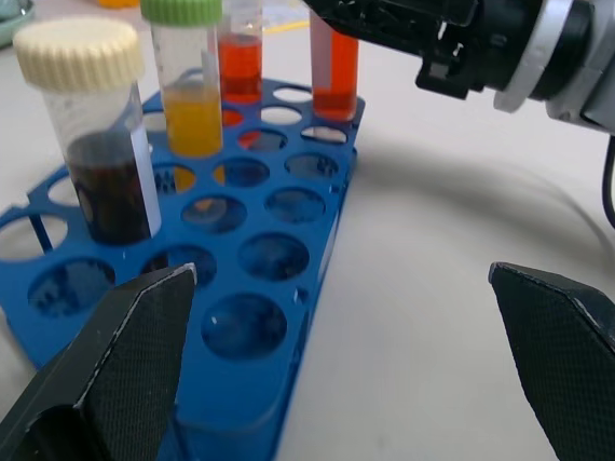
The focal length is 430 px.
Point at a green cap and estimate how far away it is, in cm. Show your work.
Pixel: (176, 1)
Endpoints: (140, 3), (221, 3)
Size in pixels = 221 − 140 = 81 px
Actual size ≈ 3.4 cm
Distance from the camera = focal length × actual size ÷ size in pixels = 430 × 3.4 ÷ 81 = 18.0 cm
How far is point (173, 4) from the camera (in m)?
0.18
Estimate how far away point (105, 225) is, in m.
0.16
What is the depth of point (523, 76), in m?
0.21
